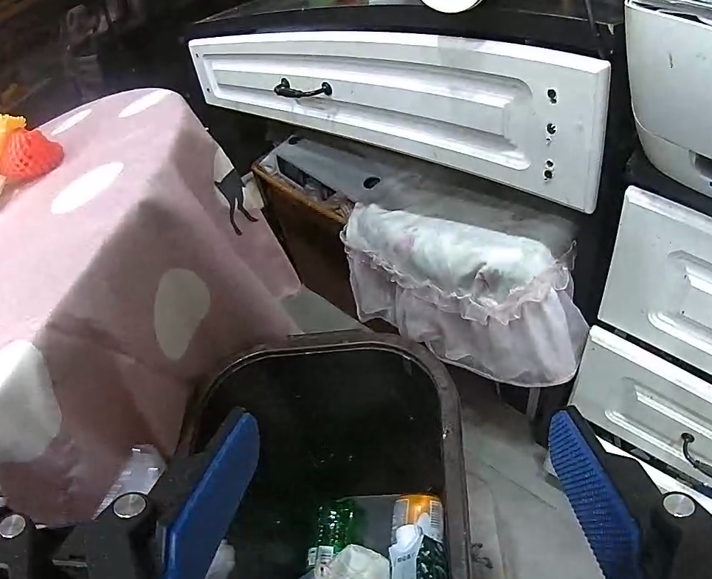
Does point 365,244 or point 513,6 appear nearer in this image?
point 513,6

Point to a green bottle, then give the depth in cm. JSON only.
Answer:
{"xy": [330, 529], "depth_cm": 49.3}

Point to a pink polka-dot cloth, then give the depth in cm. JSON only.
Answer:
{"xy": [58, 278], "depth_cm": 21.9}

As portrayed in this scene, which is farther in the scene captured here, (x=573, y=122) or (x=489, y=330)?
(x=489, y=330)

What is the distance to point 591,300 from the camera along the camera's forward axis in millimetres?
455

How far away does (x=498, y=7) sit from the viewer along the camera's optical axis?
0.33 metres

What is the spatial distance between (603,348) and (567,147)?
233 mm

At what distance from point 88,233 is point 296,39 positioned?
41.3 cm

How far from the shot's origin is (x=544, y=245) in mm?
468

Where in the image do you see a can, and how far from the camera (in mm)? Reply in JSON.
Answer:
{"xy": [416, 510], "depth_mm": 467}

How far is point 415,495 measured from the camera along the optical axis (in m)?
0.49

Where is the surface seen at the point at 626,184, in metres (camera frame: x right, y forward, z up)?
(0.239, 0.348, 0.096)

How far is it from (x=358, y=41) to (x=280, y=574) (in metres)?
0.59

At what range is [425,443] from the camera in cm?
40.9

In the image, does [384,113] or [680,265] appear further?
[384,113]

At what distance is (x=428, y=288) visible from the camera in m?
0.58

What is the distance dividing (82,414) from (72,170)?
0.25 m

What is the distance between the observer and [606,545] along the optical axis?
7.0 centimetres

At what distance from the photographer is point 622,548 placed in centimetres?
6.4

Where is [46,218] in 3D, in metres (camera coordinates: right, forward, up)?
(-0.242, 0.291, 0.055)
